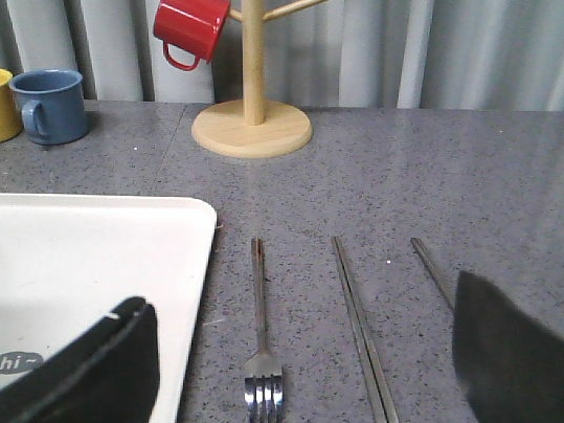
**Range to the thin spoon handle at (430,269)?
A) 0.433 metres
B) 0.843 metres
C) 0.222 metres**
A

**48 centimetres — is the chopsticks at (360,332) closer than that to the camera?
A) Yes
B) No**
A

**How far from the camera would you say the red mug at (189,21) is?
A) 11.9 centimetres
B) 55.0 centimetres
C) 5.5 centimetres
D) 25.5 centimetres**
B

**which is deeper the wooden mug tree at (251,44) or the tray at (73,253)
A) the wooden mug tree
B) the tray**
A

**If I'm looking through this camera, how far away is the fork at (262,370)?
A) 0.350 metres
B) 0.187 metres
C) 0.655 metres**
A

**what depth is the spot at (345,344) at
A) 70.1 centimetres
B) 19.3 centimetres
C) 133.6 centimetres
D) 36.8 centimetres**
D

